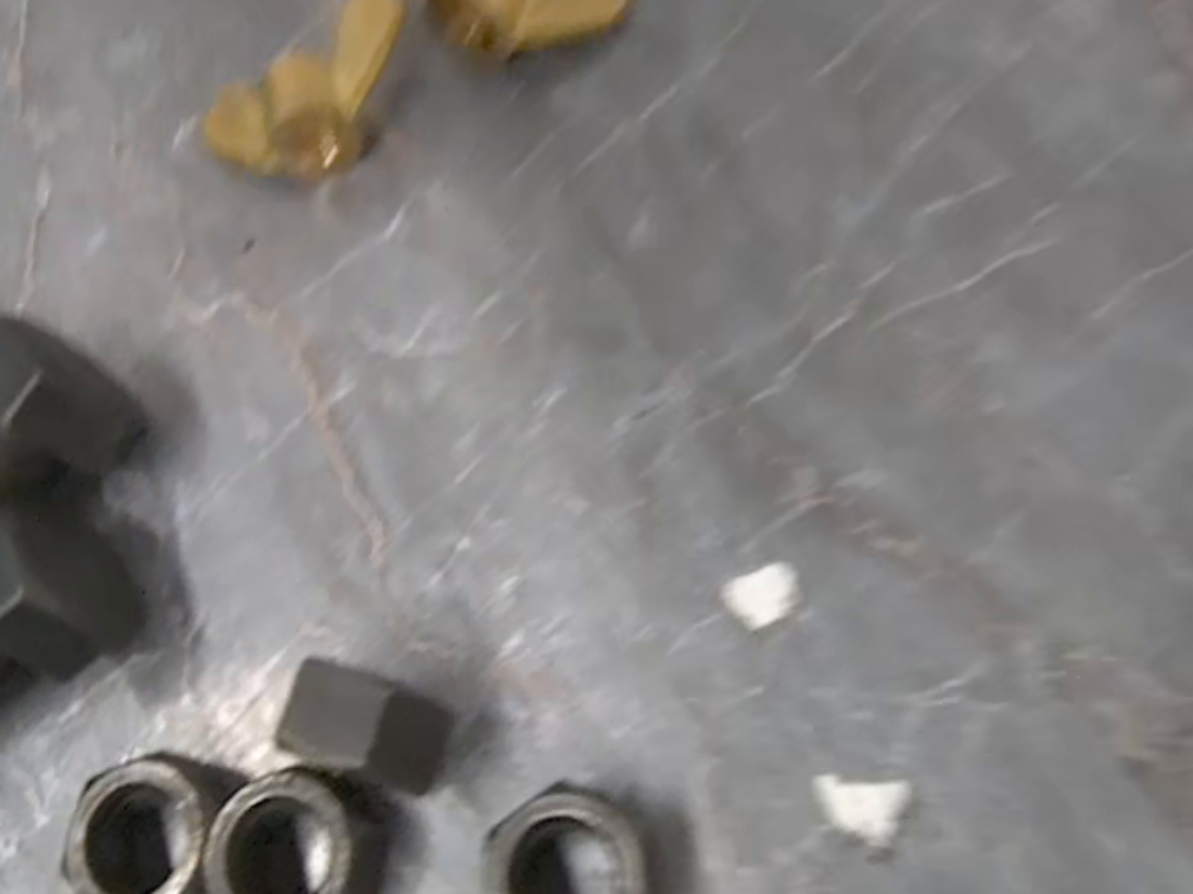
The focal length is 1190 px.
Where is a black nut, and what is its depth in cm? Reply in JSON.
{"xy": [294, 842], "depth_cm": 16.7}
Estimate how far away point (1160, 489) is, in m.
0.159
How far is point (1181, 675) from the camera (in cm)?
15.3
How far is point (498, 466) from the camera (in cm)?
17.7
